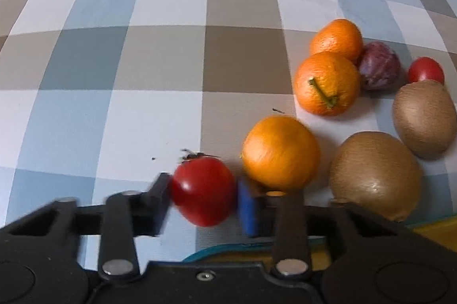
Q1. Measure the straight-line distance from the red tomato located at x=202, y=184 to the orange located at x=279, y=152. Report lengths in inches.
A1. 1.6 in or so.

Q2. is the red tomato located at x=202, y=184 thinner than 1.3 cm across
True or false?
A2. false

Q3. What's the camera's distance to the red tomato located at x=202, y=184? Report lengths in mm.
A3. I'd estimate 134 mm.

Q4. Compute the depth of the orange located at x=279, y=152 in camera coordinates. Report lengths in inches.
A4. I'd estimate 5.6 in.

